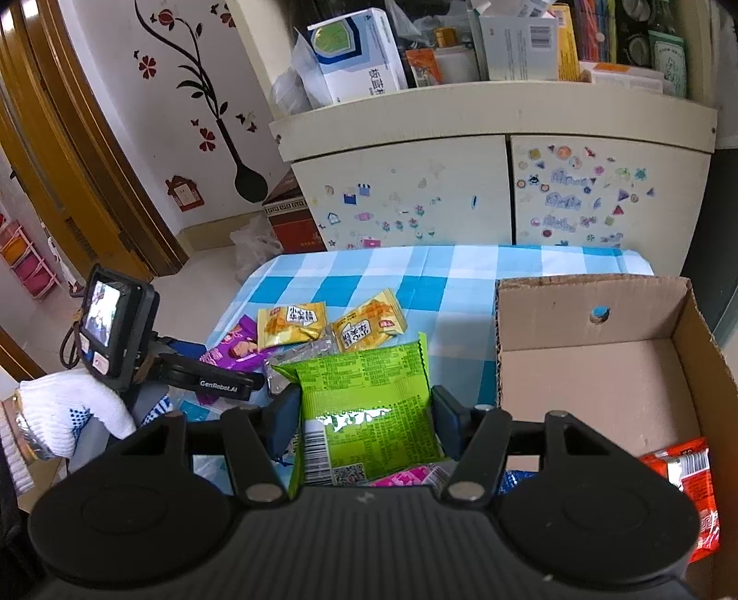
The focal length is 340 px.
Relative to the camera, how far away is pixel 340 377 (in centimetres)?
13.5

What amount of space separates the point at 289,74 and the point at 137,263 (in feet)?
4.144

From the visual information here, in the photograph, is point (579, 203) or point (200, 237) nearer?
point (579, 203)

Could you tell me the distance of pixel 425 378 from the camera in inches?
5.32

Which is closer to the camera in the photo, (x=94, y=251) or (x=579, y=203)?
(x=579, y=203)

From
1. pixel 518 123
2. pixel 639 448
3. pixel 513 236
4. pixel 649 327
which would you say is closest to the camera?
pixel 639 448

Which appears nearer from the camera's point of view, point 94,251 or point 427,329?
point 427,329

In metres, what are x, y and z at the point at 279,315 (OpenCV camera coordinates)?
(-0.098, 0.005, 0.386)

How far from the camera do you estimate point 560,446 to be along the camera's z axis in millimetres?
67

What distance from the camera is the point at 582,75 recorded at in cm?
23.9

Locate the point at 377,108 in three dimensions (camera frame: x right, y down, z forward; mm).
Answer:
(13, -216, 322)

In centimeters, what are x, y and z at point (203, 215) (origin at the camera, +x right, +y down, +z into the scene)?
(-62.4, -37.1, 118.9)

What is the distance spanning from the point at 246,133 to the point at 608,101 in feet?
3.105

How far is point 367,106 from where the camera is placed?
0.322 meters

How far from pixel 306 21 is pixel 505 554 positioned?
1.680ft

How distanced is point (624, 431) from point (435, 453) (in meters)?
0.197

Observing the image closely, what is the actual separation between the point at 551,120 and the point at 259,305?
16.77 inches

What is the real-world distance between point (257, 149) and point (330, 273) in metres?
0.696

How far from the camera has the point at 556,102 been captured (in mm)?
255

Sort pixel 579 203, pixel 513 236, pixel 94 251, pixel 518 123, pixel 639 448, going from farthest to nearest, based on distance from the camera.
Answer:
pixel 94 251, pixel 513 236, pixel 579 203, pixel 518 123, pixel 639 448

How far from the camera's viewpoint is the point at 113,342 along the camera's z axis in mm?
194

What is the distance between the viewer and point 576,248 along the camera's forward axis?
36.4cm

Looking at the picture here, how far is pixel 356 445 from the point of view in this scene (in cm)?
12.2
